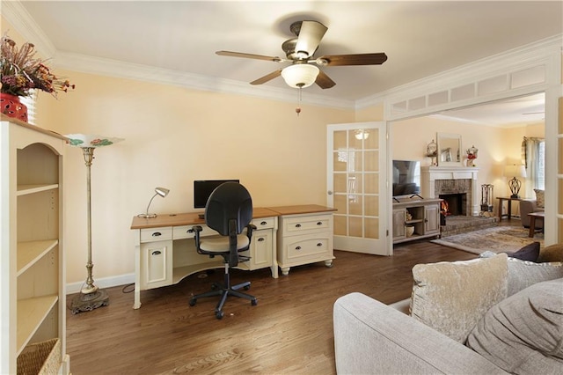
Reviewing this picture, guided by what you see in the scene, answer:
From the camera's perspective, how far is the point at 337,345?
1.35 meters

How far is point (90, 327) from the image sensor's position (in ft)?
6.89

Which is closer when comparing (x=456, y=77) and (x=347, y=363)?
(x=347, y=363)

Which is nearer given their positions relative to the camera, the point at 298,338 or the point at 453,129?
the point at 298,338

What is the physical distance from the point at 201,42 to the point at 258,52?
544 millimetres

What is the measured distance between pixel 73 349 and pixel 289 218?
2245 mm

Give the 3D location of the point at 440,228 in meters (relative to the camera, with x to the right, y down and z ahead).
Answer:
(3.10, 0.80, 5.03)

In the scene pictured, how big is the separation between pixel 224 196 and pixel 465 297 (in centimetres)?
183

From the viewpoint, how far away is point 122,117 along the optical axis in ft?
9.37

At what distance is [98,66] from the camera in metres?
2.72

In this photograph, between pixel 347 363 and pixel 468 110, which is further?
pixel 468 110

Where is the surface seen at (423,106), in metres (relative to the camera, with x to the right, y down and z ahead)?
(1.91, -1.09, 3.46)

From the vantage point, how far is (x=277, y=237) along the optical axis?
10.8ft

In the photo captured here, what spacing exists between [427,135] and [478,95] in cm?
291

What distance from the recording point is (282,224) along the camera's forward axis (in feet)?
10.5

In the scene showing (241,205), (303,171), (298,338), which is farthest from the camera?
(303,171)

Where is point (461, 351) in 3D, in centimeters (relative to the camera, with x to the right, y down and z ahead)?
(60, 55, 86)

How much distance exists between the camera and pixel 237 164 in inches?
137

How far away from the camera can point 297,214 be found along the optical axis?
323cm

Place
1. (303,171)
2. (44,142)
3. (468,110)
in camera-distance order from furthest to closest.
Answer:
(468,110) > (303,171) > (44,142)

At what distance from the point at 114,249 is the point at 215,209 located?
1.46 meters

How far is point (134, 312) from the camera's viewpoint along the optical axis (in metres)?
2.35

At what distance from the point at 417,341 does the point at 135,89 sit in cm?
336
